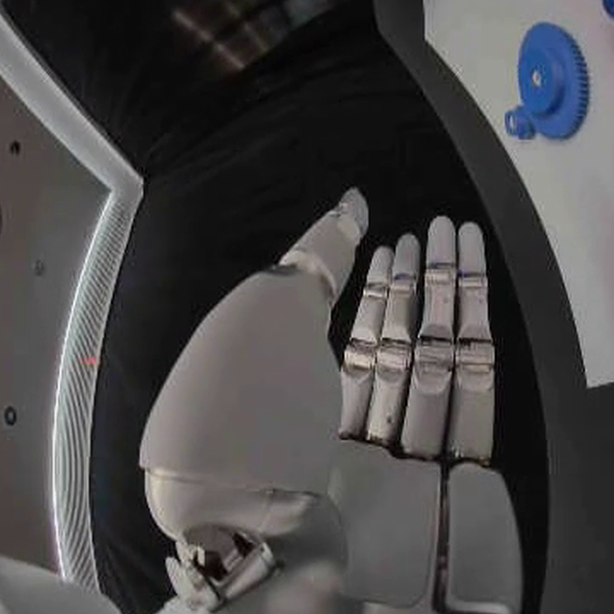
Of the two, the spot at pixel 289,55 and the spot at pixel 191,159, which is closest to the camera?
the spot at pixel 289,55

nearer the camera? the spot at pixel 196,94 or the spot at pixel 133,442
the spot at pixel 133,442

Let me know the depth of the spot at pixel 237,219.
91.1 cm

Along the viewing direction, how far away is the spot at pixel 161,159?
137.9 cm

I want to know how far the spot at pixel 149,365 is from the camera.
88.7 cm

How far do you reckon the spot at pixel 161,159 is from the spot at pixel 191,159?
42.4 cm

